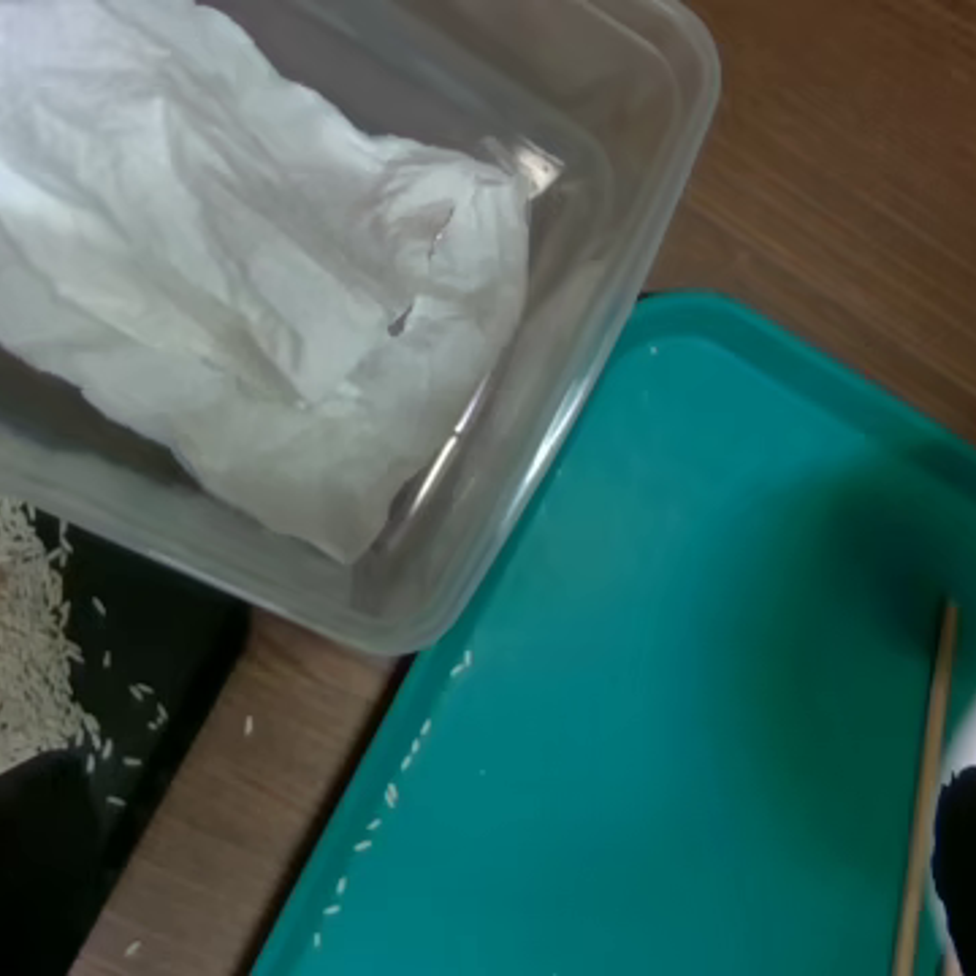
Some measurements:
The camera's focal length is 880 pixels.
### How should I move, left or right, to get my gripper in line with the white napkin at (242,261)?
left

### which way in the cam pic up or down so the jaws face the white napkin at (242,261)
up

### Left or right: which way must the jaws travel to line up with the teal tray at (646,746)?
right

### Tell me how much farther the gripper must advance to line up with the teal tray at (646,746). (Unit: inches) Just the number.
7.7

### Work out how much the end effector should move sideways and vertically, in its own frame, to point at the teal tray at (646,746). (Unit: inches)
1.9 right, 6.6 down

